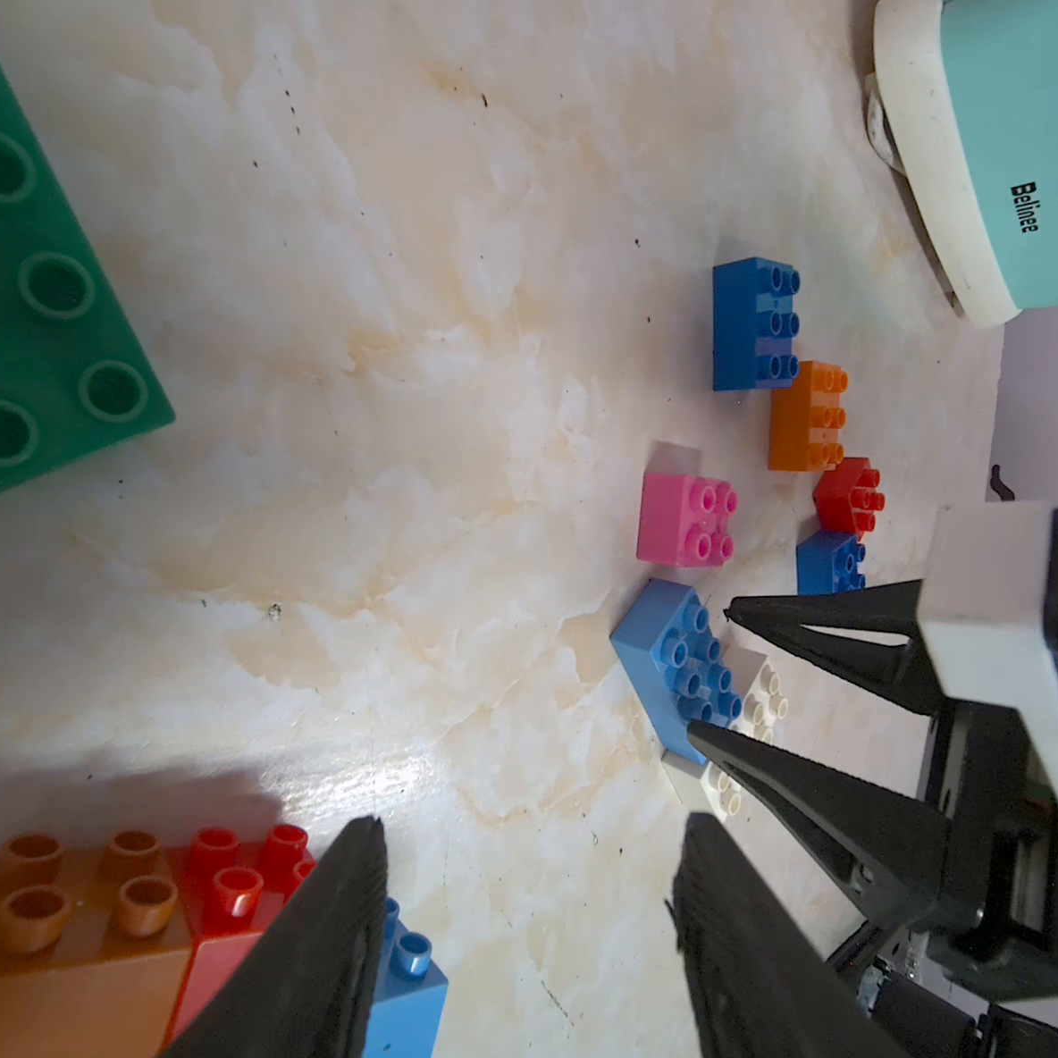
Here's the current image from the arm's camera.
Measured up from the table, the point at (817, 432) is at 1.7 cm.
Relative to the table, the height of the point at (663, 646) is 1.8 cm.
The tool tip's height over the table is 7.2 cm.
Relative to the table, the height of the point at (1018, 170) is 5.7 cm.
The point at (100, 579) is 0.0 cm above the table.
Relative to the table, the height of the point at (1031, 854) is 11.8 cm.
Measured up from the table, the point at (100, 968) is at 3.1 cm.
